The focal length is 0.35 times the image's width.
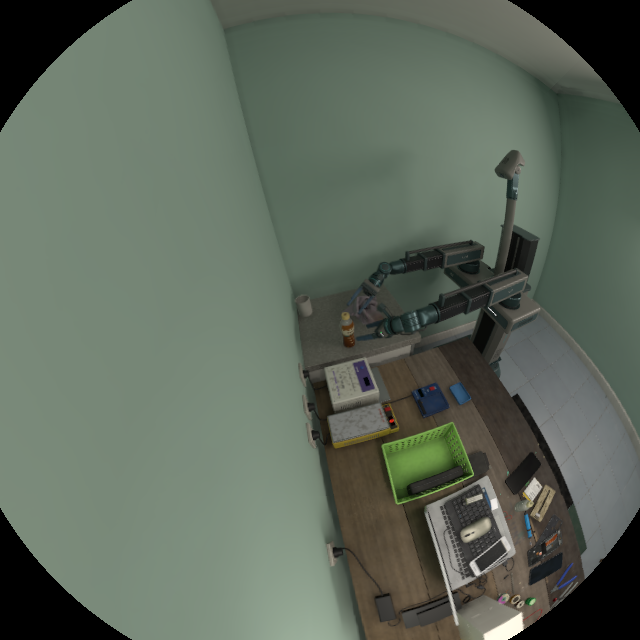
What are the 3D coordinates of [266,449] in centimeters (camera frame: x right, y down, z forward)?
(-7.5, 18.2, 27.2)

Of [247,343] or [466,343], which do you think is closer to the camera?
[247,343]

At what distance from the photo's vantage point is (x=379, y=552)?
38.3 centimetres

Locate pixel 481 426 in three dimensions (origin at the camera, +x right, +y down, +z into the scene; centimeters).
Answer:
(59.4, 39.2, 60.7)

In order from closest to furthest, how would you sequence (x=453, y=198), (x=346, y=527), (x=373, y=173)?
(x=346, y=527)
(x=373, y=173)
(x=453, y=198)

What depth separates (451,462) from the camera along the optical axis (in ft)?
1.801

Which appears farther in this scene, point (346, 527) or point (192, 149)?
point (346, 527)

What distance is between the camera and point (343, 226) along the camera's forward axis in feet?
3.757

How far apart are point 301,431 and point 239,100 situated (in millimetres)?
1362

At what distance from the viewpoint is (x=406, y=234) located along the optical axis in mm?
1219

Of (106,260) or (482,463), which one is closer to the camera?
(106,260)

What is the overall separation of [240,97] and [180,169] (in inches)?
38.96

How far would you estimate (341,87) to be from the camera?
655 mm

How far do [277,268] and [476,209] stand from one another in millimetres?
1384

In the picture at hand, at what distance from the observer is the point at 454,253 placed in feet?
3.173

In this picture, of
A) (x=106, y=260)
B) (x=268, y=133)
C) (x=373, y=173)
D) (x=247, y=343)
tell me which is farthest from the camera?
(x=373, y=173)

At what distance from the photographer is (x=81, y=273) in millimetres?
67

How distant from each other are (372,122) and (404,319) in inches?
39.07

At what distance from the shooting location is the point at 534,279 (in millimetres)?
1651

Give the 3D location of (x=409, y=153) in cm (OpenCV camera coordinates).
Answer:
(48.4, -90.0, 90.7)

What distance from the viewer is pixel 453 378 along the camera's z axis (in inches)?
31.25

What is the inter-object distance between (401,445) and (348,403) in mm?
240

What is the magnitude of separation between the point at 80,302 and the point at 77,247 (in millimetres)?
31
